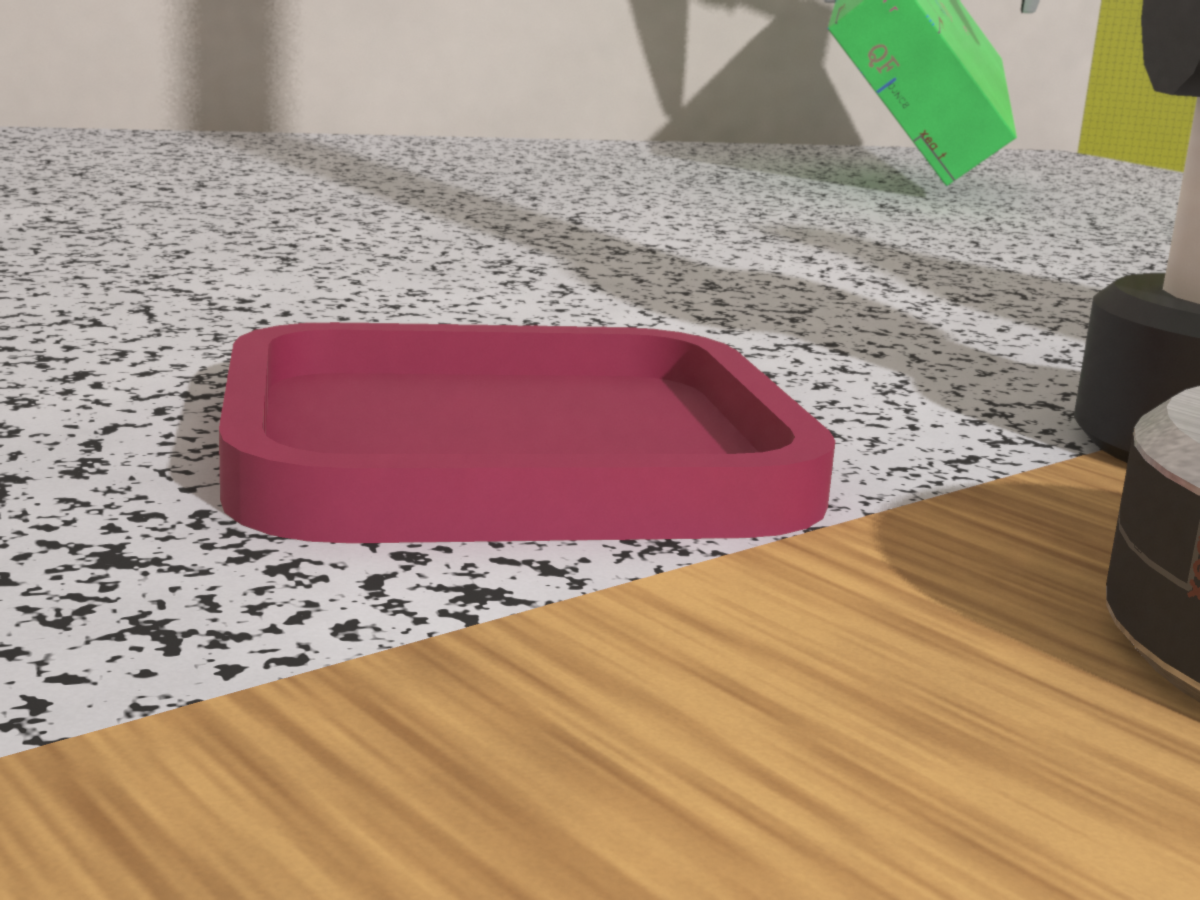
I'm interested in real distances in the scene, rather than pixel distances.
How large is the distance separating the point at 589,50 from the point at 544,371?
0.60m

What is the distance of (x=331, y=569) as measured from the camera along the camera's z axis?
23.4 centimetres

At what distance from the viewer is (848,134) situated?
98.5 cm

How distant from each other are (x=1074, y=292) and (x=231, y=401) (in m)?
0.34

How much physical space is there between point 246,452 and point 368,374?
9.4 centimetres

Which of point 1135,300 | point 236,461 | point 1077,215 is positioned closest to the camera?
point 236,461

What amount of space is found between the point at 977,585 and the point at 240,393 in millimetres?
140

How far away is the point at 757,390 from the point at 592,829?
0.502 feet

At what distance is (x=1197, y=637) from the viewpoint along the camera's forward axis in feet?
0.66

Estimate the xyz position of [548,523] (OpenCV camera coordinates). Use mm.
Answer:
(-9, 13, 250)

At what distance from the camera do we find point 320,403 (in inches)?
12.28

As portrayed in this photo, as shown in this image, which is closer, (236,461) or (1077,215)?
(236,461)

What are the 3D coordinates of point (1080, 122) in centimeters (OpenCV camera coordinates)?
(34.5, -23.5, 105.3)

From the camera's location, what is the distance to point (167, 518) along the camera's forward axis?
0.822 feet

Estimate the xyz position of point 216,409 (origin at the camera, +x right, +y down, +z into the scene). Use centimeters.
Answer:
(-8.2, -0.9, 31.3)

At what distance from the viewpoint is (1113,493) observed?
0.969 ft

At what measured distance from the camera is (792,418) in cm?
28.6

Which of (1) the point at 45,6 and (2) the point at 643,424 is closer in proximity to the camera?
(2) the point at 643,424

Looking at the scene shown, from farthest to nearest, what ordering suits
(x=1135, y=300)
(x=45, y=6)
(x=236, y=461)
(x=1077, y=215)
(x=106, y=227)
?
(x=45, y=6), (x=1077, y=215), (x=106, y=227), (x=1135, y=300), (x=236, y=461)

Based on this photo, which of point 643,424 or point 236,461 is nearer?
point 236,461

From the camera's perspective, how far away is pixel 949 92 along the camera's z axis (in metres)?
0.70

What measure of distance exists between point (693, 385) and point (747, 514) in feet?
0.30

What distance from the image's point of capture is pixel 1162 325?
30.1 cm
